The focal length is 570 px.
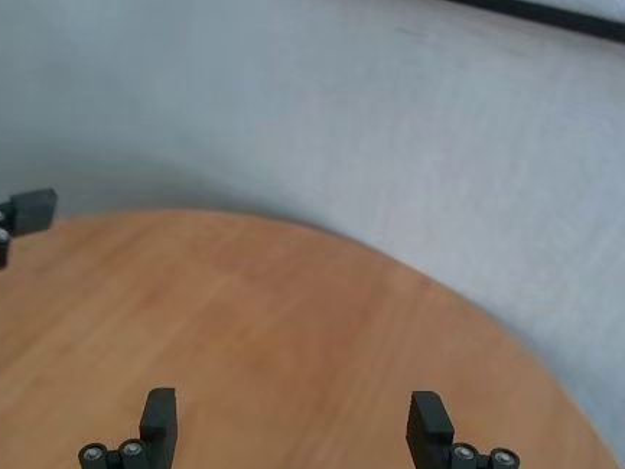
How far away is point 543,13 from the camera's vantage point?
379 millimetres

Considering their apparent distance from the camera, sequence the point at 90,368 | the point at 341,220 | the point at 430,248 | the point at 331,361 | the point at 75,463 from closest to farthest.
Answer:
1. the point at 75,463
2. the point at 90,368
3. the point at 331,361
4. the point at 430,248
5. the point at 341,220

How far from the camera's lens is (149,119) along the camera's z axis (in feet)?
2.35

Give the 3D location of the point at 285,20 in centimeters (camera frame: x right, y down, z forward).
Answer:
(-2.6, -19.8, 53.5)

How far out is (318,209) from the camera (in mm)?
600

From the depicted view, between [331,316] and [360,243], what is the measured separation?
11.9cm

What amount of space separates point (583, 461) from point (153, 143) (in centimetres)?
58.4

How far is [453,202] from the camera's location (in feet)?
1.65

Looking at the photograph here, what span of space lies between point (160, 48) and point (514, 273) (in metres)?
0.45

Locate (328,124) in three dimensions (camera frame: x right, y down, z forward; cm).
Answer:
(1.4, -10.4, 55.1)

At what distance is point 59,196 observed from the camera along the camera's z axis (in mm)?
950

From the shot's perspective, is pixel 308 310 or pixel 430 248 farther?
pixel 430 248

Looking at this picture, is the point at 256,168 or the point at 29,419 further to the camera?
the point at 256,168

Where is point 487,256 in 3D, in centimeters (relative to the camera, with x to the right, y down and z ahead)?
(14.8, 1.9, 50.2)

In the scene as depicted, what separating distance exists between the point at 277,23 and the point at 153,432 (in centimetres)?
47.0

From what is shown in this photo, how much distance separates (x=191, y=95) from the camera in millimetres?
653

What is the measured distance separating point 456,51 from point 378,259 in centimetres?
20.2

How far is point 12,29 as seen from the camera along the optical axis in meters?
0.85

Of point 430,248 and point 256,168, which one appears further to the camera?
point 256,168

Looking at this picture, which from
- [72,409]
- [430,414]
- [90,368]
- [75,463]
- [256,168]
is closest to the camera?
[430,414]

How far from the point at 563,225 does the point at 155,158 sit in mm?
503

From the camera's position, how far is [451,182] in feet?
1.63

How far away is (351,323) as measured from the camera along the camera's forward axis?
1.566ft
